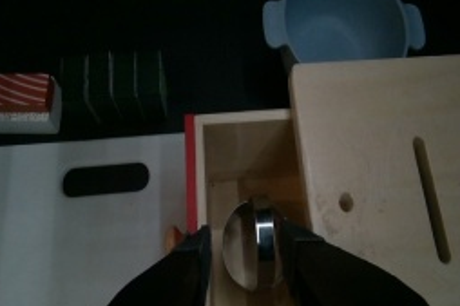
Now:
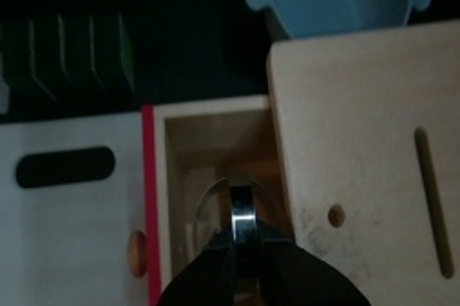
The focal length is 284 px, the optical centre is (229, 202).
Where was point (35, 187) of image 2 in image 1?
[78, 196]
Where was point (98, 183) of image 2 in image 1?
[134, 194]
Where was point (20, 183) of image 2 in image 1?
[66, 193]
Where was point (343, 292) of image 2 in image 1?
on the gripper
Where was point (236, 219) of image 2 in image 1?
moved
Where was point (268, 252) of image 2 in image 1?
on the gripper
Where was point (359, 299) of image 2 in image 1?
on the gripper
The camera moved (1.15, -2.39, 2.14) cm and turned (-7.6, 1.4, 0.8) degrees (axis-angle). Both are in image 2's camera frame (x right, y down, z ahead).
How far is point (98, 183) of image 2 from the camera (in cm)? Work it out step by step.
Same point in image 1: (134, 194)
Lens distortion: small
Corrected for the turn = (134, 194) rotated by (7.6, -1.4, -0.8) degrees = (125, 157)
Disparity in x = 125 - 98 = 27 px
Pixels from centre = 125 - 229 = -104 px
Depth = (focal length * move right - pixels from centre * move ahead) / disparity = (284 * 1.15 - (-104) * 2.14) / 27 = (326.6 - (-222.56)) / 27 = 549.16 / 27 = 20.3 cm
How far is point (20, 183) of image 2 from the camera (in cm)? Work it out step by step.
Same point in image 1: (66, 193)
Lens distortion: small
Corrected for the turn = (66, 193) rotated by (7.6, -1.4, -0.8) degrees = (54, 157)
Disparity in x = 54 - 20 = 34 px
Pixels from centre = 54 - 229 = -175 px
Depth = (focal length * move right - pixels from centre * move ahead) / disparity = (284 * 1.15 - (-175) * 2.14) / 34 = (326.6 - (-374.5)) / 34 = 701.1 / 34 = 20.6 cm
